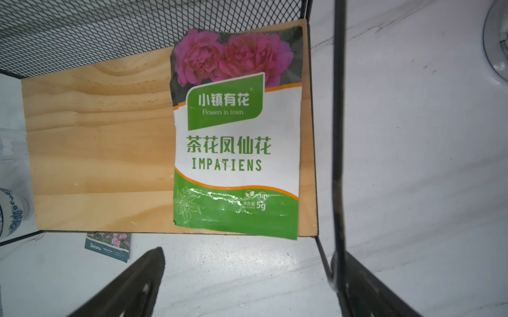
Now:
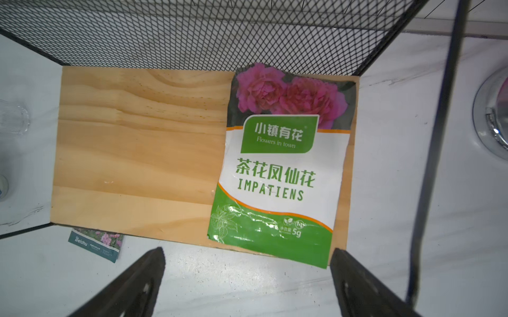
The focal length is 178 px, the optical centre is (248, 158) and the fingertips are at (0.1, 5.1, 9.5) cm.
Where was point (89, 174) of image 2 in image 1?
[61, 179]
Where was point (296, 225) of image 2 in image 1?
[259, 197]
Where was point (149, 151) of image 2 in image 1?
[108, 147]
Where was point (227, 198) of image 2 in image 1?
[184, 180]
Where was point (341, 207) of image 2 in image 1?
[304, 170]
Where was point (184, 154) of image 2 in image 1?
[140, 143]
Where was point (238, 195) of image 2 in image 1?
[194, 175]
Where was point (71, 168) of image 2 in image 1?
[44, 177]
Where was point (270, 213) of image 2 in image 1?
[230, 189]
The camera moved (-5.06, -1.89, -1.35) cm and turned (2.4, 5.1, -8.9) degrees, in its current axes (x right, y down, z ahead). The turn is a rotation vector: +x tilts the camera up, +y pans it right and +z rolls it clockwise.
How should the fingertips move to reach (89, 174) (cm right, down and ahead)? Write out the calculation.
In image 1: (61, 179)
Lens distortion: small
With the camera's turn undone = (61, 179) rotated by (-2.4, -5.1, 8.9) degrees = (22, 155)
Disparity in x = 22 - 89 = -67 px
Pixels from centre = 22 - 248 = -226 px
Depth = (focal length * move right - pixels from centre * move ahead) / disparity = (178 * (-5.06) - (-226) * (-1.35)) / (-67) = (-900.68 - 305.1) / (-67) = -1205.78 / (-67) = 18.0 cm
Right of the camera = (x - centre x) * depth / focal length = (89 - 248) * 18.0 / 178 = -16.1 cm
Down from the camera = (y - centre y) * depth / focal length = (174 - 158) * 18.0 / 178 = 1.6 cm
From the fingertips = (right, down, depth) - fingertips = (-16.1, 1.6, 18.0) - (0.1, 5.1, 9.5) = (-16.2, -3.5, 8.5) cm
Would the fingertips close on that exact spot? no
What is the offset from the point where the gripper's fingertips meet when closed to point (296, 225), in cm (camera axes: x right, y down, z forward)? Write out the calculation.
In image 1: (259, 197)
Lens distortion: small
With the camera's turn undone = (259, 197) rotated by (-2.4, -5.1, 8.9) degrees = (236, 205)
Disparity in x = 236 - 296 = -60 px
Pixels from centre = 236 - 248 = -12 px
Depth = (focal length * move right - pixels from centre * move ahead) / disparity = (178 * (-5.06) - (-12) * (-1.35)) / (-60) = (-900.68 - 16.2) / (-60) = -916.88 / (-60) = 15.3 cm
Right of the camera ≈ 4.2 cm
Down from the camera ≈ 5.4 cm
From the fingertips = (right, down, depth) - fingertips = (4.2, 5.4, 15.3) - (0.1, 5.1, 9.5) = (4.1, 0.3, 5.8) cm
Would the fingertips close on that exact spot? no
